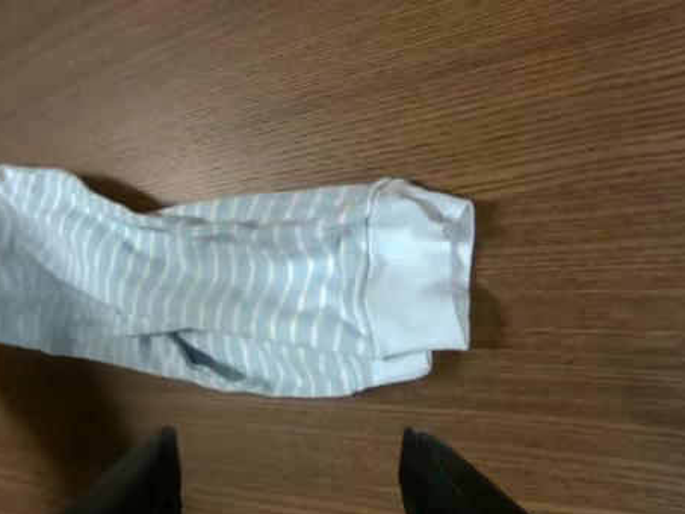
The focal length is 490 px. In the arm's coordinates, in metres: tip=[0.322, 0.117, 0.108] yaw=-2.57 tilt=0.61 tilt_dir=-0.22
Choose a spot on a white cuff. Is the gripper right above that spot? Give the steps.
White cuff: pixel (419, 287)
Going straight down, the gripper lands at: (427, 357)
Gap right in the picture ~ -0.003 m
Gap up in the picture ~ 0.028 m
Picture right, in the arm's axes = (cos(yaw), sin(yaw)) = (cos(-2.57), sin(-2.57)) = (-0.841, -0.541)
Picture up, in the arm's axes = (-sin(yaw), cos(yaw)) = (0.541, -0.841)
Move = gap right * picture right + gap up * picture up = -0.003 * (-0.841, -0.541) + 0.028 * (0.541, -0.841) = (0.018, -0.022) m
Target = tip + move = (0.322, 0.117) + (0.018, -0.022) = (0.340, 0.095) m
Distance to move = sqrt(0.018**2 + (-0.022)**2) = 0.028 m
Lined up (within 0.02 m)? 0.028 >= 0.02, so no
